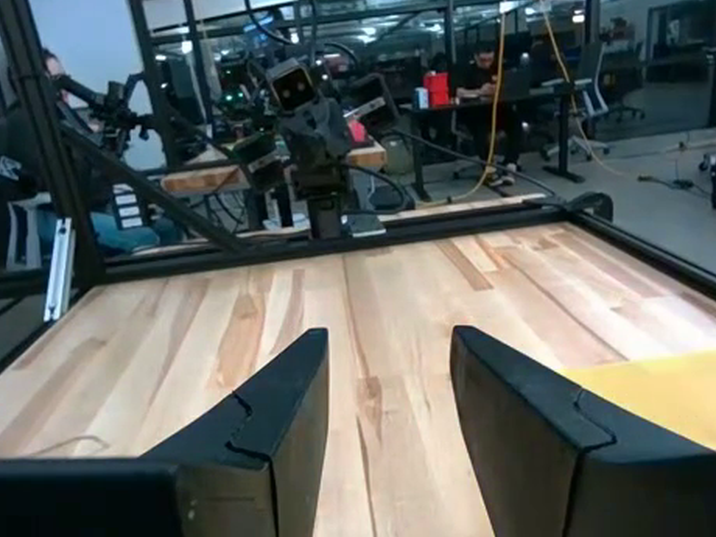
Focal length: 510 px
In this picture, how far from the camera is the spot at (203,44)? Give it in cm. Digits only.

385.2

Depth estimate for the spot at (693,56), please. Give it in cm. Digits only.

450.7

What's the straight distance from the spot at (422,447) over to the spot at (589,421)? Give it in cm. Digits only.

30.0

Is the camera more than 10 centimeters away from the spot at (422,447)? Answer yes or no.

Yes

